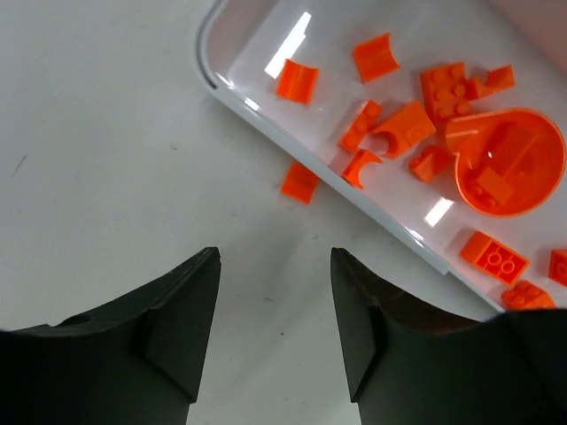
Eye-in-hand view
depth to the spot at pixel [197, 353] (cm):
11.6
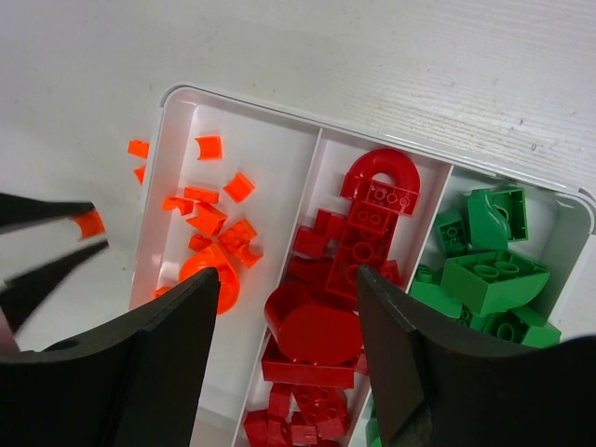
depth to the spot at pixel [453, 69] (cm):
23.9
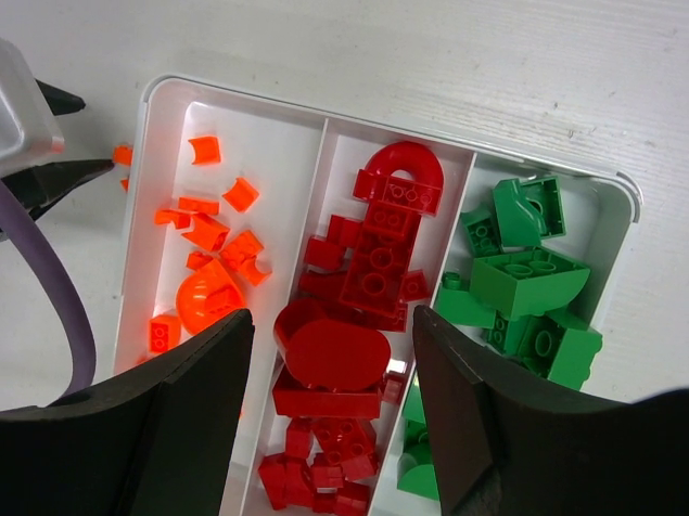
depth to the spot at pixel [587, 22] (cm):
23.6
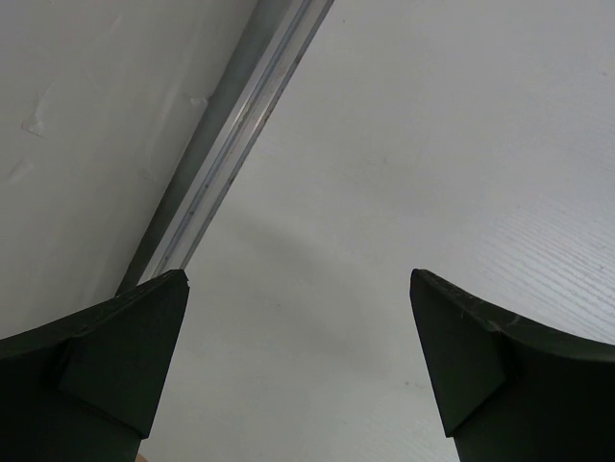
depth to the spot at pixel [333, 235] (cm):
29.3
